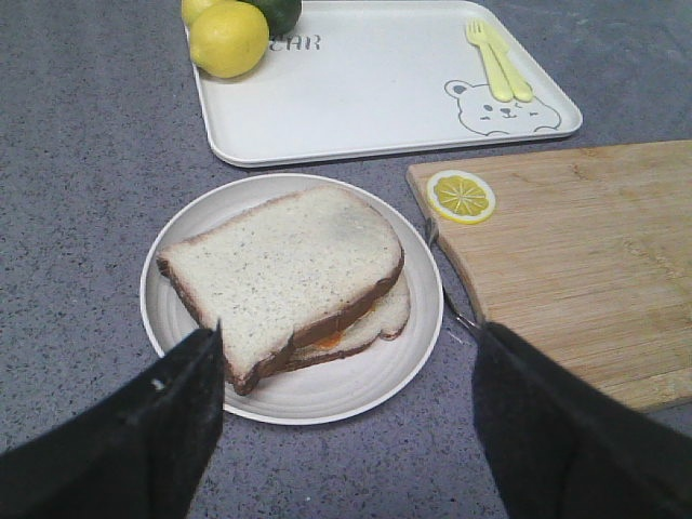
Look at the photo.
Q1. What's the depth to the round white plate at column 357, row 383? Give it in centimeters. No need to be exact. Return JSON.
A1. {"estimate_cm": 33}

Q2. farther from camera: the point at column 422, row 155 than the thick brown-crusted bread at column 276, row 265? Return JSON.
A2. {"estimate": true}

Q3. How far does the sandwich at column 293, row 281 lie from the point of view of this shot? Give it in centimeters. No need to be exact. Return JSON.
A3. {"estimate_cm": 32}

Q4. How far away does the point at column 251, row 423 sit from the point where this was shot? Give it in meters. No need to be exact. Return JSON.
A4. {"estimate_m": 0.32}

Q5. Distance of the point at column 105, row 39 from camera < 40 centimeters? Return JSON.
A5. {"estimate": false}

